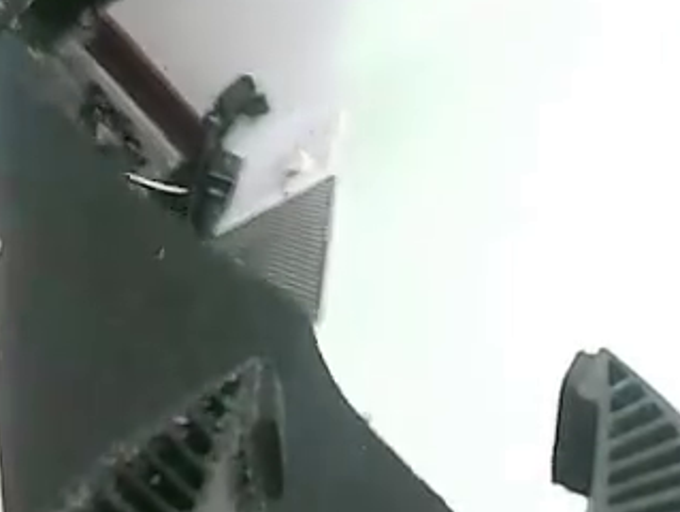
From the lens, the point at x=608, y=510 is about 98 millimeters away.
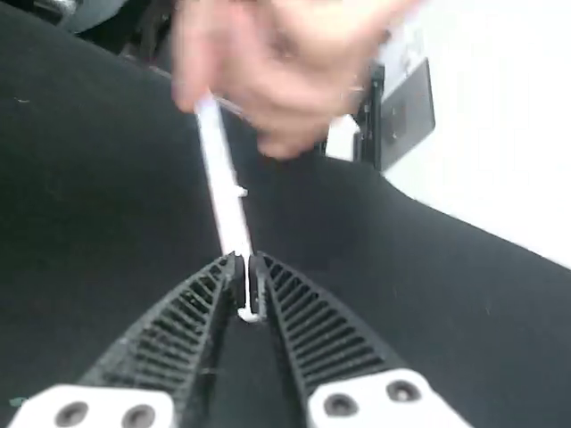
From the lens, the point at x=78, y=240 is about 169 millimeters away.
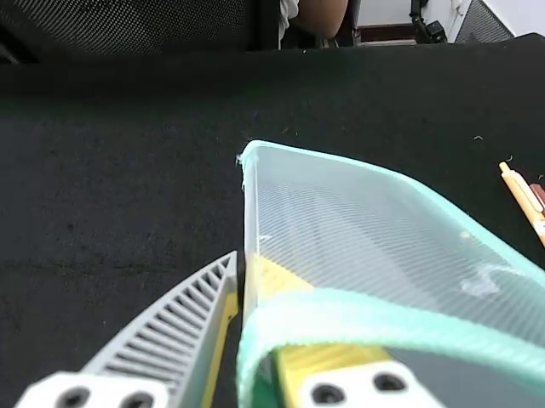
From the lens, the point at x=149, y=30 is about 508 millimeters away.
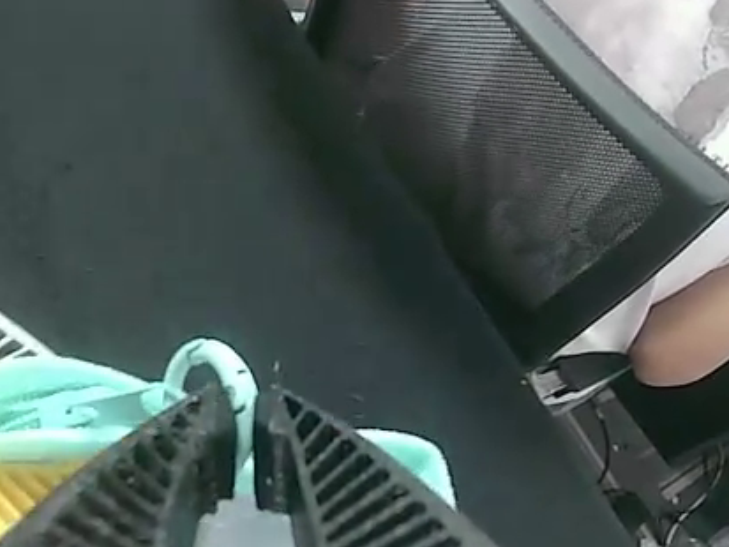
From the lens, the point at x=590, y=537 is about 507 millimeters away.
